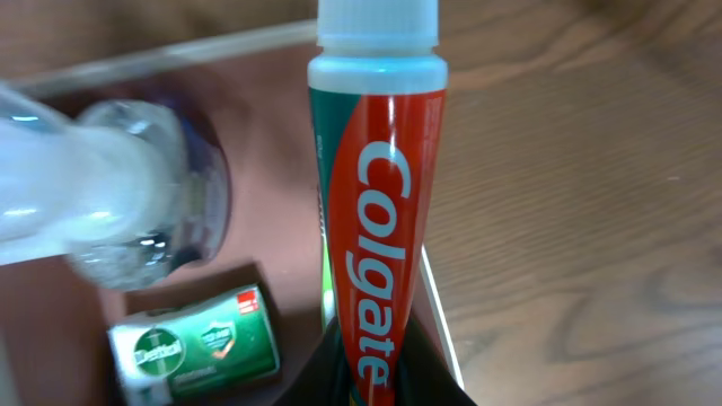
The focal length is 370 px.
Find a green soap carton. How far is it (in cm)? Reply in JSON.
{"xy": [194, 349], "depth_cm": 21.0}
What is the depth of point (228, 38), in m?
0.256
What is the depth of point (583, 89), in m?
0.298
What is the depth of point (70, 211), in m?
0.112
